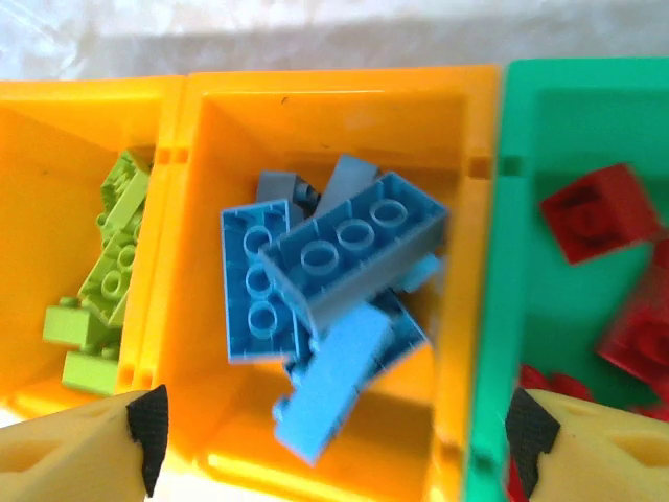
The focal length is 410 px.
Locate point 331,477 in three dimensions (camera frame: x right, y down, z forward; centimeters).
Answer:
(-0.1, 9.3, 17.2)

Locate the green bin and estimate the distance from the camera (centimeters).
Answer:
(585, 76), 12.2 centimeters

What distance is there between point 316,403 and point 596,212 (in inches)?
5.22

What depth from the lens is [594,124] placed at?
13.8 cm

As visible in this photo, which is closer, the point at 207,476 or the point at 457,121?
the point at 457,121

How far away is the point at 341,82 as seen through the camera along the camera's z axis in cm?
14.6

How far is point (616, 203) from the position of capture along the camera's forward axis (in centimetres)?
15.3

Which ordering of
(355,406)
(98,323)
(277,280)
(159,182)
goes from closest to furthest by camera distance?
(277,280) < (159,182) < (355,406) < (98,323)

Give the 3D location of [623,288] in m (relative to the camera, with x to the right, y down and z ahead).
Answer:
(0.126, 0.014, 0.178)

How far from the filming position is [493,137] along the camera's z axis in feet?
0.425

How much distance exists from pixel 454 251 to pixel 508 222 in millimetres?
18

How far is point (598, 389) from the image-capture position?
0.577ft

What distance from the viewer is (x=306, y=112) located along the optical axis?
16.2 cm

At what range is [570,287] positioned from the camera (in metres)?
0.184

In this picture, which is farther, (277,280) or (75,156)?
(75,156)

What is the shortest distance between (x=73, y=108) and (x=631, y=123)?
0.760 ft

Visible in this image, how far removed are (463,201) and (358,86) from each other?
55 millimetres

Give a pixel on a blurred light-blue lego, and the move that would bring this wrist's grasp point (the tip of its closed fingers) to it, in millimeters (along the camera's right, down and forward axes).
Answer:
(337,384), offset (0, 13, 61)

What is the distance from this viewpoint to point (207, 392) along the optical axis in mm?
191
